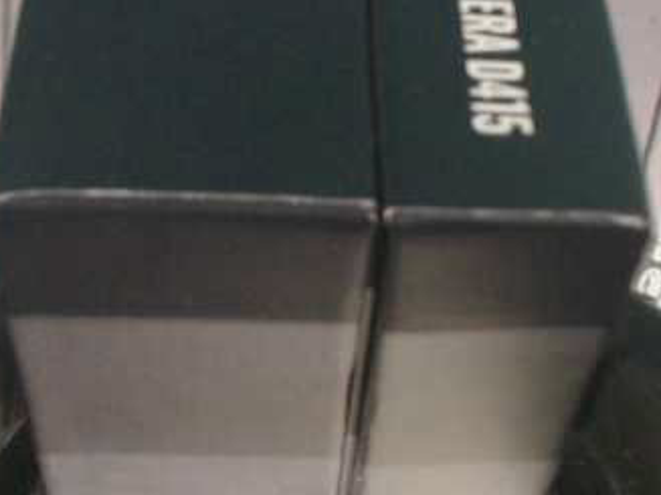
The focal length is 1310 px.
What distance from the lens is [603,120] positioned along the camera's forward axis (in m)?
0.108

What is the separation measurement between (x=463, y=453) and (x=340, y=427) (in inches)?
0.51

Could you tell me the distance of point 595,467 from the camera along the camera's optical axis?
128 millimetres

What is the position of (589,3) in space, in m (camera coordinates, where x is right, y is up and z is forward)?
(0.023, 0.022, 0.116)

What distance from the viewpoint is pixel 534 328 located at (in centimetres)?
11.3

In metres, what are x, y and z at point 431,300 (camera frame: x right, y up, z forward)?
(0.008, -0.004, 0.109)

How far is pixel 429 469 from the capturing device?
129mm

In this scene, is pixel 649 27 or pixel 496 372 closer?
pixel 496 372

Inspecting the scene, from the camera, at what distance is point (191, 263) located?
104mm

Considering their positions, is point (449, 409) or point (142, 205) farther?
point (449, 409)

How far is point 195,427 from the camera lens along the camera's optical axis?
12.3 cm

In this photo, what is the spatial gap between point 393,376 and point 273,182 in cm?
2.5

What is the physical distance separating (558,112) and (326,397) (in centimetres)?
3.3

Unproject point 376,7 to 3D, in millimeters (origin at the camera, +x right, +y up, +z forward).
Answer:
(4, 21, 114)

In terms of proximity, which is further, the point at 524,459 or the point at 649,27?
the point at 649,27

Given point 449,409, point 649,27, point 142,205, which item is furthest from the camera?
point 649,27

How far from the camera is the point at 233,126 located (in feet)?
0.343

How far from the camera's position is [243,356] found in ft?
0.375

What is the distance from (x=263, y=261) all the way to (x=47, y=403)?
0.098 ft

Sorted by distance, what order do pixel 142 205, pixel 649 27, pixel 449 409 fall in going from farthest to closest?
pixel 649 27, pixel 449 409, pixel 142 205

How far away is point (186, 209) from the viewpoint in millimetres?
100
